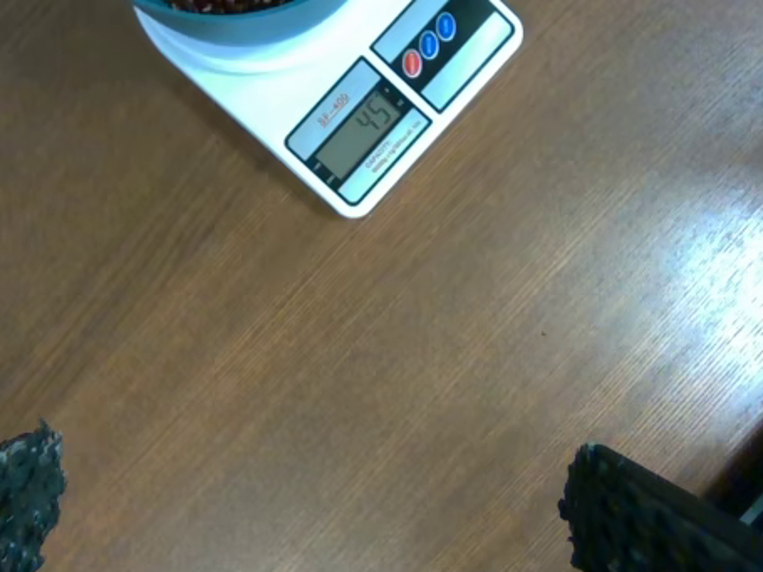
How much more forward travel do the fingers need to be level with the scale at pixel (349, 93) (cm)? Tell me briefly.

Estimated 25.3 cm.

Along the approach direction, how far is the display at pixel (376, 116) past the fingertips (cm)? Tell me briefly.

The display at pixel (376, 116): 24.8 cm.

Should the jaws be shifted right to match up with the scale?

Yes

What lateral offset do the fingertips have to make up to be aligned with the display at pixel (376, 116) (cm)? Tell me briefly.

Approximately 3.0 cm to the right.

